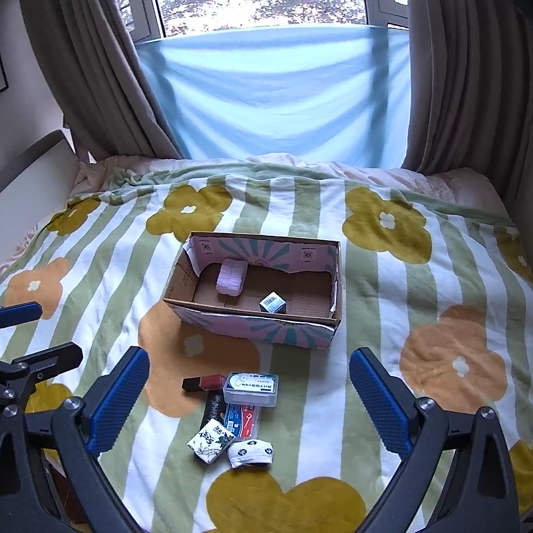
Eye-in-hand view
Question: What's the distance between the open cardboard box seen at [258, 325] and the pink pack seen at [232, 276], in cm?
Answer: 14.3 cm

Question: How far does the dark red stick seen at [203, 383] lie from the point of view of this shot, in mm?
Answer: 409 mm

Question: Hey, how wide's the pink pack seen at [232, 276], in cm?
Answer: 5.7 cm

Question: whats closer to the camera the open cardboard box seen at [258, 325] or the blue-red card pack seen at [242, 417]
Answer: The blue-red card pack

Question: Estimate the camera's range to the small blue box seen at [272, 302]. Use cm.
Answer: 48.5 cm

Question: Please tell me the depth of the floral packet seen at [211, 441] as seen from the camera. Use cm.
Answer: 32.2 cm

